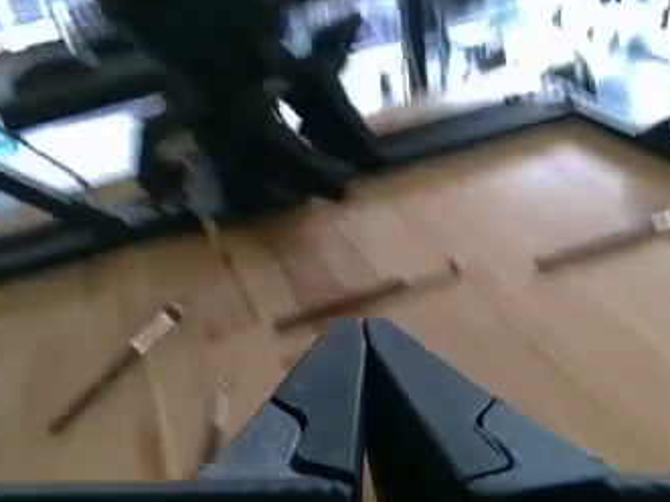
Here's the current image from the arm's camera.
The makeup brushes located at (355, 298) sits 0.50 meters from the camera.
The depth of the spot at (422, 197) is 0.63 meters.
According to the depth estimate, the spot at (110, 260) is 0.61 meters from the camera.
